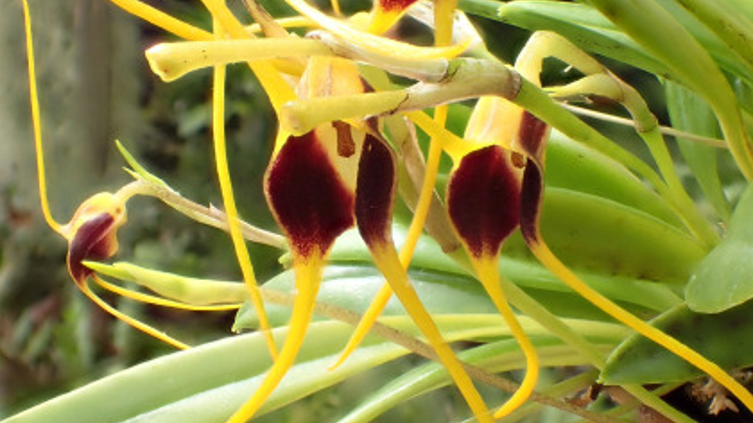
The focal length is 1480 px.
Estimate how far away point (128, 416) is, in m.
0.201
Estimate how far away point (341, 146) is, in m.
0.132
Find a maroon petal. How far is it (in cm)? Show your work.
Position in the image: (309, 196)
Edge pixels: (294, 137), (321, 255)
Apparent span = √((321 - 294)² + (255 - 137)²) = 121 px
Physical span ≈ 1.1 cm
Depth = focal length × physical span / apparent span = 1480 × 1.1 / 121 = 13.5 cm
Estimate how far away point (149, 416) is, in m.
0.200
